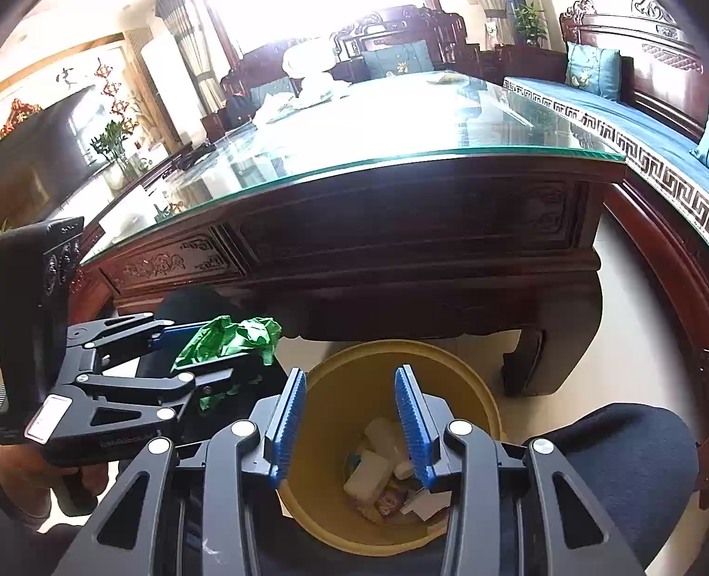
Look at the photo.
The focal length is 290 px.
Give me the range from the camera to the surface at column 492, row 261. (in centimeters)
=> Along the camera's viewing axis, the surface at column 492, row 261 is 30.2 centimeters out.
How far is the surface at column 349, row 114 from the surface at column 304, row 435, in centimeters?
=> Taking depth into account, the surface at column 349, row 114 and the surface at column 304, row 435 are 54.7 centimeters apart.
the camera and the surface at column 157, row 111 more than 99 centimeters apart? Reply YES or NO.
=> YES
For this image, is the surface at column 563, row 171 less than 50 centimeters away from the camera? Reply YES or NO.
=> YES
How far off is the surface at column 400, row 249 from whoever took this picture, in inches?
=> The z-distance from the camera to the surface at column 400, row 249 is 12.7 inches.
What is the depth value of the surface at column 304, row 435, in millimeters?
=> Relative to the camera, the surface at column 304, row 435 sits at a depth of 374 millimeters.
